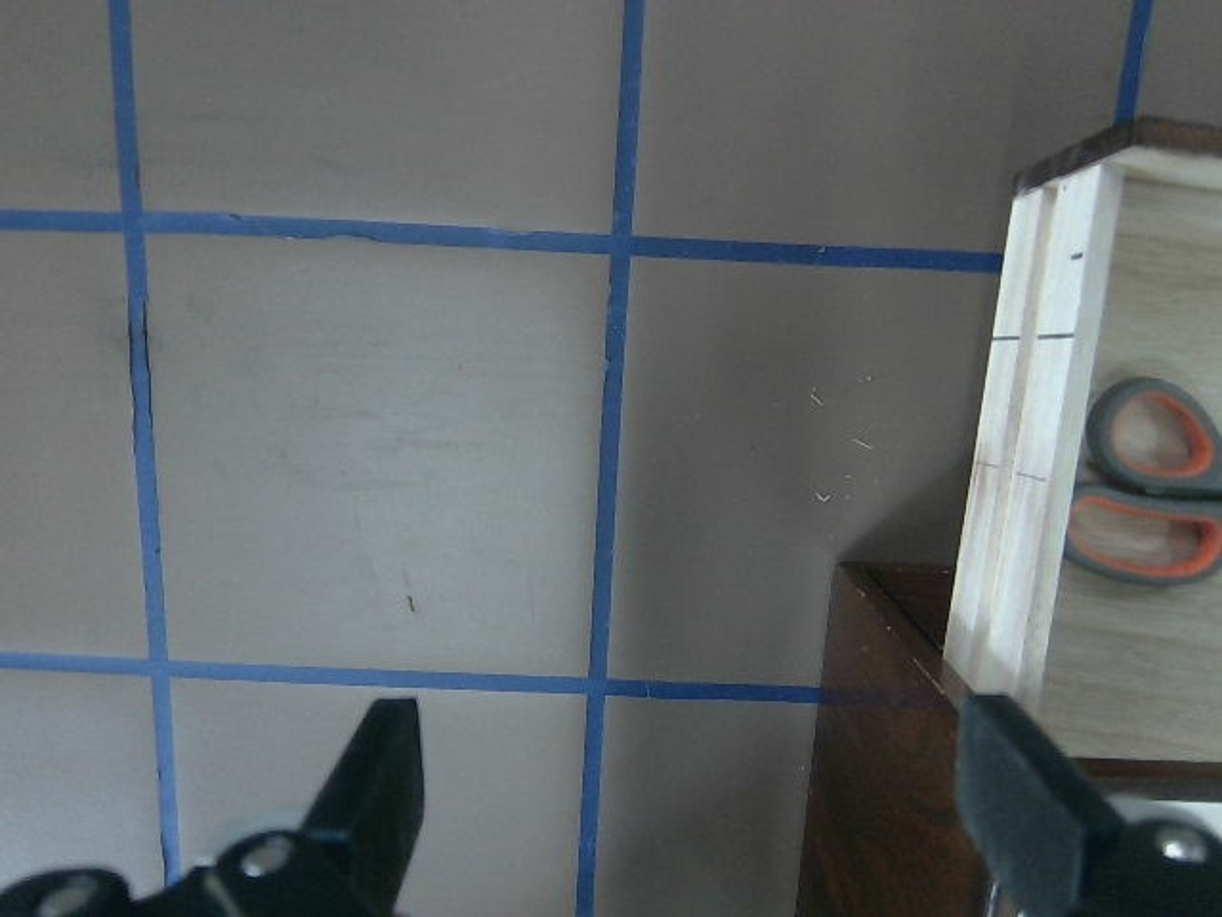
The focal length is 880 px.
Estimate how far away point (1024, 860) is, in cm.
12.2
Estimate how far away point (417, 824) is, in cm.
14.6
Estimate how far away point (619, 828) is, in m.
0.500
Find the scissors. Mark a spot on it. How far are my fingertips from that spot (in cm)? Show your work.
Where the fingertips would meet: pixel (684, 778), depth ≈ 16.0 cm
Scissors: pixel (1142, 526), depth ≈ 37.0 cm
Forward = object depth − fingertip depth = 37.0 − 16.0 = 21.0 cm
Right of the fingertips ≈ 20.8 cm
Down from the fingertips ≈ -2.9 cm
Total distance = √(forward² + right² + down²) = √(21.0² + 20.8² + (-2.9)²) = 29.7 cm
